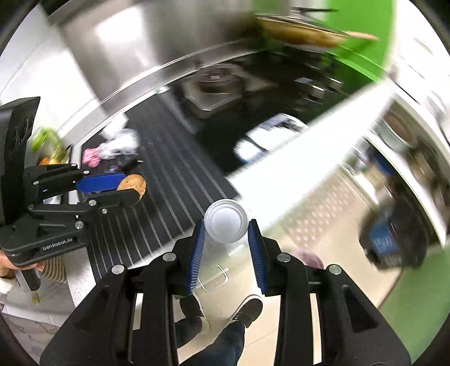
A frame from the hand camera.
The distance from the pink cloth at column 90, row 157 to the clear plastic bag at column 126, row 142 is 4.2 in.
